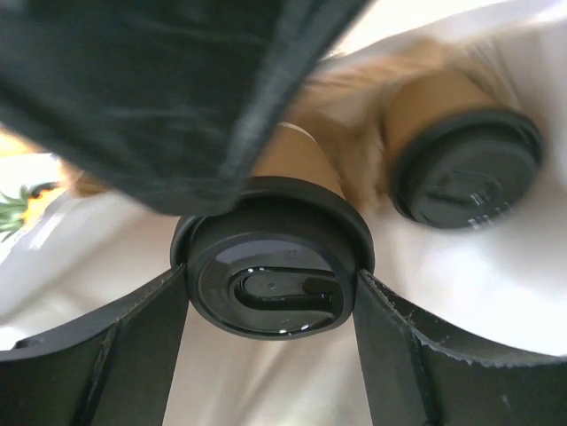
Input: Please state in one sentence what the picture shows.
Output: The picture shows a black gripper holding a lidded disposable cup, with a similar cup nearby on the right.
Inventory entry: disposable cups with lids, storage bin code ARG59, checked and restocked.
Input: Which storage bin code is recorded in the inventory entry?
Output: The recorded storage bin code is ARG59.
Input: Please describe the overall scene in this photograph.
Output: Two black gripper fingers are closed around the black lid of a brown disposable cup, above a pale surface. A second brown cup with a black lid stands to the right, and a large, blurred dark shape covers the upper left. Part of a green and yellow object is visible at the left edge.
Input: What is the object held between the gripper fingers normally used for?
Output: It is normally used for carrying and drinking a beverage.
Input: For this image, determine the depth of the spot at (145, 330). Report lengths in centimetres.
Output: 9.6 cm
